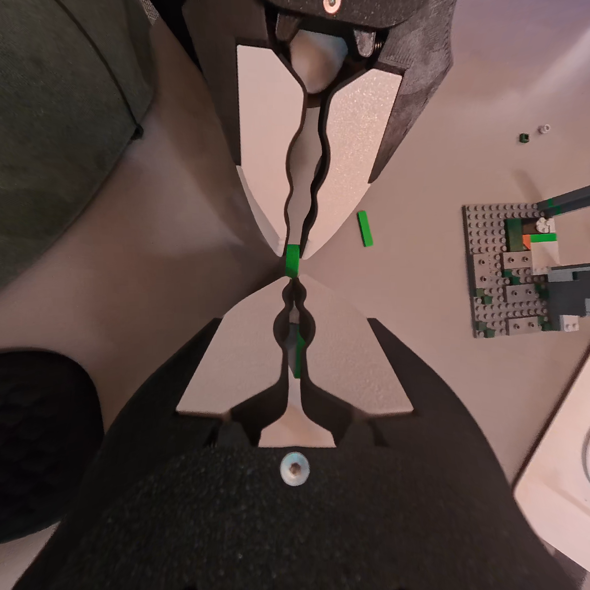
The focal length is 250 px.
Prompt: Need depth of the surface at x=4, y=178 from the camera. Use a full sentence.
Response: The surface at x=4, y=178 has a depth from the camera of 13.6 cm.

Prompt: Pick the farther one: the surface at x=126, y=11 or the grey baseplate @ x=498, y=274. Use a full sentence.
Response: Of the two, the surface at x=126, y=11 and the grey baseplate @ x=498, y=274, the farther is the grey baseplate @ x=498, y=274.

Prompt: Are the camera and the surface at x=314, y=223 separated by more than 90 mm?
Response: Yes

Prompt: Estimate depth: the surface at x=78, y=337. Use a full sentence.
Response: Relative to the camera, the surface at x=78, y=337 sits at a depth of 19.3 cm.

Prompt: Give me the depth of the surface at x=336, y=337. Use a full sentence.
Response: From where the picture was taken, the surface at x=336, y=337 is about 8.7 cm away.

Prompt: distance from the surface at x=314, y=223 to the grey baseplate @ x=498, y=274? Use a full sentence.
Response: The actual distance between the surface at x=314, y=223 and the grey baseplate @ x=498, y=274 is close to 21.7 cm.

